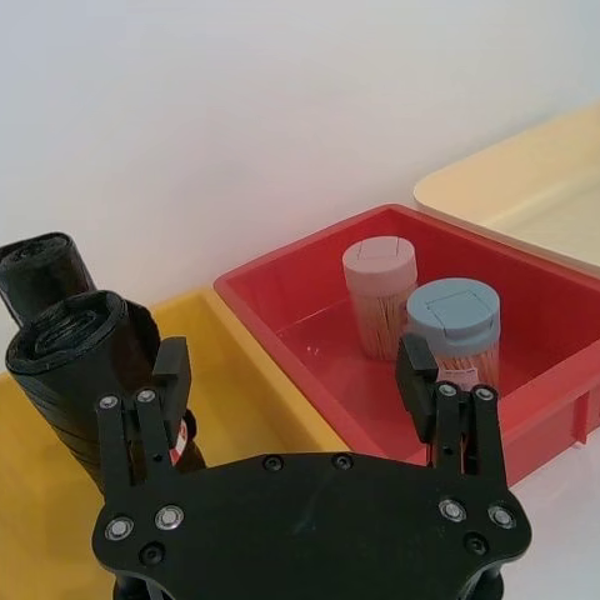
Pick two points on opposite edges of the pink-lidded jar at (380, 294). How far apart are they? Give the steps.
Real span ≈ 8.6 cm
Edges: (380, 236), (380, 358)
Span in pixels = 358 − 236 = 122 px
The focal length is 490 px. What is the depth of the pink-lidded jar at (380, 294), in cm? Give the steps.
Depth = focal length × real span ÷ span in pixels = 490 × 8.6 ÷ 122 = 34.5 cm
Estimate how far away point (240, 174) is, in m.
0.415
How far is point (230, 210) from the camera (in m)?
0.423
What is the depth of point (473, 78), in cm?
48.6
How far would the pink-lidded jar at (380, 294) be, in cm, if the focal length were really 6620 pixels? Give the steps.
Depth = focal length × real span ÷ span in pixels = 6620 × 8.6 ÷ 122 = 466.7 cm
